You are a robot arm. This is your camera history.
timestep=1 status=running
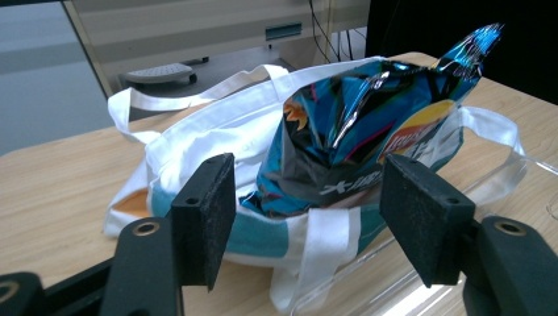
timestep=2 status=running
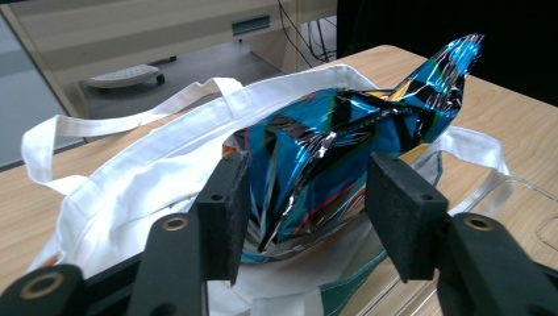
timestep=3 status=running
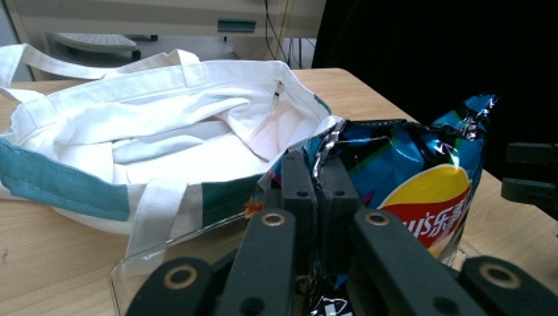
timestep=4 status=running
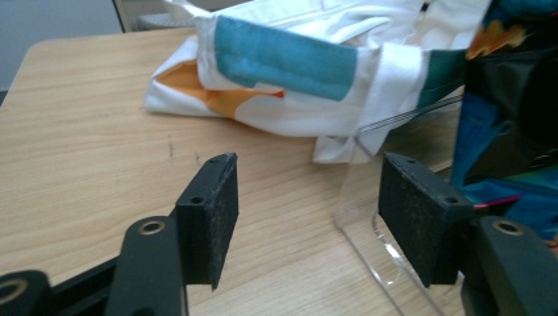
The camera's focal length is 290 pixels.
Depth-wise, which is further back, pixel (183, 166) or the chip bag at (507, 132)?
pixel (183, 166)
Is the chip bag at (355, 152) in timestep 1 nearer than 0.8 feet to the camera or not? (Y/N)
Y
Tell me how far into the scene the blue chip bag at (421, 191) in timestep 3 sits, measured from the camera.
0.4 feet
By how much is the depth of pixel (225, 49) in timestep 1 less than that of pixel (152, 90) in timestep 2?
1.1 feet
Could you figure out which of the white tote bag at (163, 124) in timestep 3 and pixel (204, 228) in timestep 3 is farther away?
the white tote bag at (163, 124) in timestep 3
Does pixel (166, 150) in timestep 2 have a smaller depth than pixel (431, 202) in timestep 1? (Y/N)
N
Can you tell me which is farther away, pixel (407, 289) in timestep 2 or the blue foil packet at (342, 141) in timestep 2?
pixel (407, 289) in timestep 2
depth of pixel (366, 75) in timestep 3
5.4 feet
